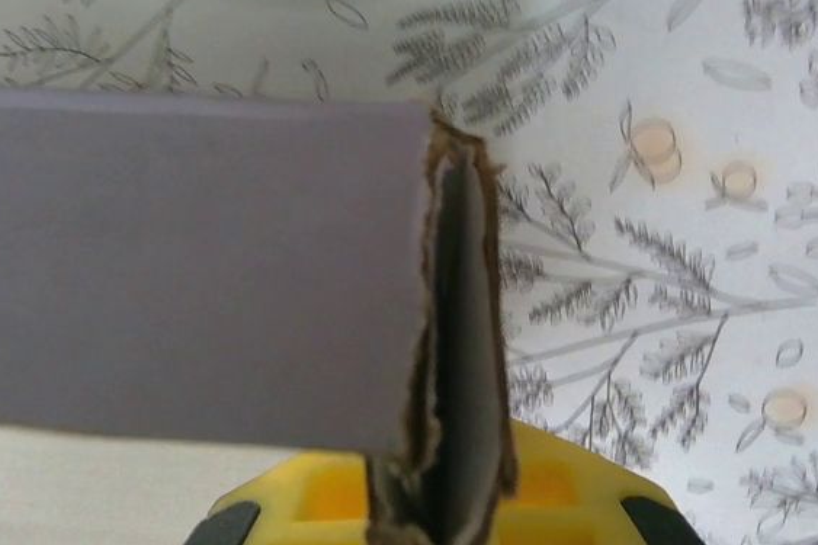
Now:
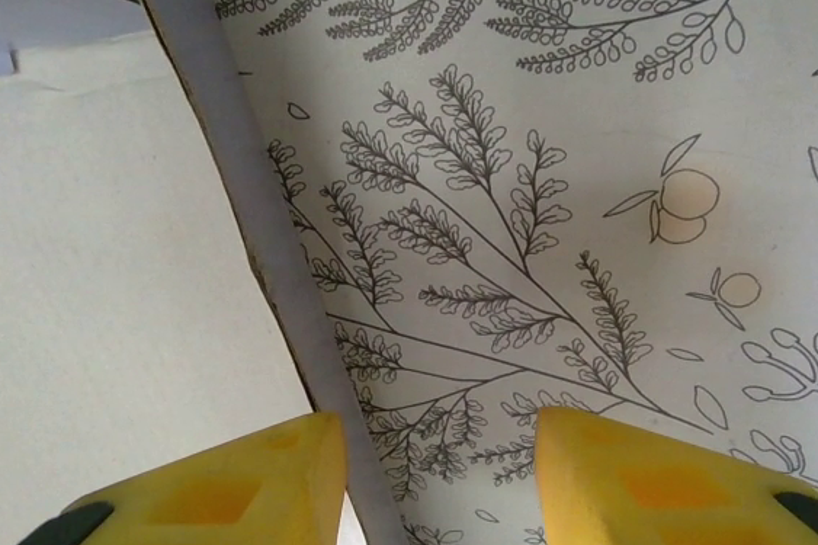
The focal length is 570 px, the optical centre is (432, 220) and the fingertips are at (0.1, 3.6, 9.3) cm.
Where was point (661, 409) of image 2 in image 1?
[759, 301]
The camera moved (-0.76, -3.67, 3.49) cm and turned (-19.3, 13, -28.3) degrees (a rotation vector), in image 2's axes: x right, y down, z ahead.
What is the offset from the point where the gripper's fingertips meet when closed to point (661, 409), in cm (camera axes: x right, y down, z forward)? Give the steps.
In image 1: (759, 301)
Lens distortion: small
Without the rotation = (759, 301) rotated by (19.3, -13, 28.3) degrees = (579, 216)
Shift in y = 216 - 409 = -193 px
Pixels from centre = 216 - 220 = -4 px
Depth = (focal length · move down - pixels from centre · move ahead) / shift = (570 · (-3.67) - (-4) · 3.49) / (-193) = (-2091.9 - (-13.96)) / (-193) = -2077.94 / (-193) = 10.8 cm
Right of the camera = (x - centre x) · depth / focal length = (661 - 432) · 10.8 / 570 = 4.3 cm
Down from the camera = (y - centre y) · depth / focal length = (409 - 220) · 10.8 / 570 = 3.6 cm
Offset = (right, down, depth) - fingertips = (4.3, 3.6, 10.8) - (0.1, 3.6, 9.3) = (4.2, 0.0, 1.5) cm
If I closed now, would that point be between the fingertips? maybe
